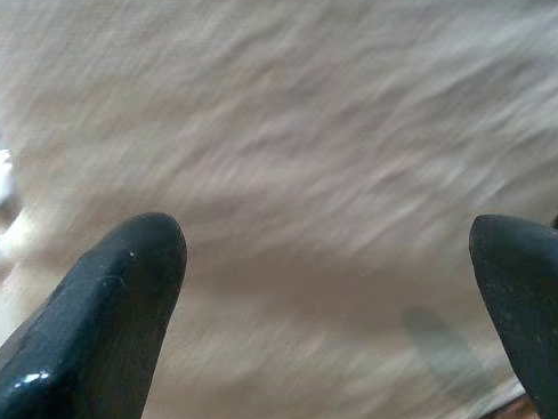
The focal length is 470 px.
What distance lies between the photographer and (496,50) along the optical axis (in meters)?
0.211

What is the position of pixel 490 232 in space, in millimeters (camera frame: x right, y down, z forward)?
(43, 5, 93)

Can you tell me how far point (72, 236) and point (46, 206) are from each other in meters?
0.015

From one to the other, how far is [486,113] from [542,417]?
6.86 inches

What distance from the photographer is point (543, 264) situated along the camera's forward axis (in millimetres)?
74

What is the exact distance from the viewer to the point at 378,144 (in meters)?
0.201

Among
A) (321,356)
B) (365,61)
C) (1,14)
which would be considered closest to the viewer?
(1,14)

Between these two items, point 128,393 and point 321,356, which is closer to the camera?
point 128,393

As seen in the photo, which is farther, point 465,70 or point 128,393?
point 465,70

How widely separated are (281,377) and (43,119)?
0.157 metres

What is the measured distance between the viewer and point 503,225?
90 mm

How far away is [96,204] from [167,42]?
2.53 inches

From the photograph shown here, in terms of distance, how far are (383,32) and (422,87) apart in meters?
0.032

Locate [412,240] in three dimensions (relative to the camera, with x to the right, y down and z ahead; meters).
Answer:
(0.066, 0.015, 0.227)

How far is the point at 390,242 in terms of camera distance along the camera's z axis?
0.222 m

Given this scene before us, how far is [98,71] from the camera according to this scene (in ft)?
0.509

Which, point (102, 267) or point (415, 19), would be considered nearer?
point (102, 267)

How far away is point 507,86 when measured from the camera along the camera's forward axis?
220 millimetres

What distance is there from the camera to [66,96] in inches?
6.19

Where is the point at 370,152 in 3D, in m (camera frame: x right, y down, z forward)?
(0.040, -0.025, 0.200)

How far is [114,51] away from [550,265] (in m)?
0.142

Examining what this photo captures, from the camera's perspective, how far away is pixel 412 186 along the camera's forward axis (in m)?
0.216

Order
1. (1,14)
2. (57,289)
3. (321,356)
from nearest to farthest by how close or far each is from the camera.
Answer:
(57,289) → (1,14) → (321,356)
